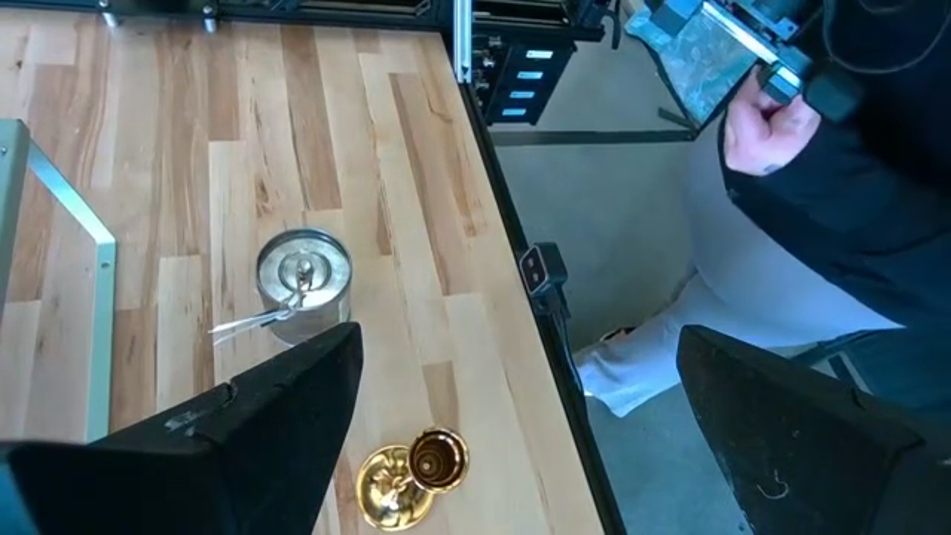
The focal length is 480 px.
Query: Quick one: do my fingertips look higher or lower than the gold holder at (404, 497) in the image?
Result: Higher.
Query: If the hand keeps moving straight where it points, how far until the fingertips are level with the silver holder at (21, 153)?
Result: About 23.0 cm.
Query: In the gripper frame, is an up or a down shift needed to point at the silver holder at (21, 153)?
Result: Up.
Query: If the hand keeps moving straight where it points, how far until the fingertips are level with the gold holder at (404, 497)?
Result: About 22.3 cm.
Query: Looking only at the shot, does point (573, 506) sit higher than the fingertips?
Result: No.
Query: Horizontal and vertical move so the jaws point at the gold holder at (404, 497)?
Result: Left: 7.4 cm / down: 26.5 cm.
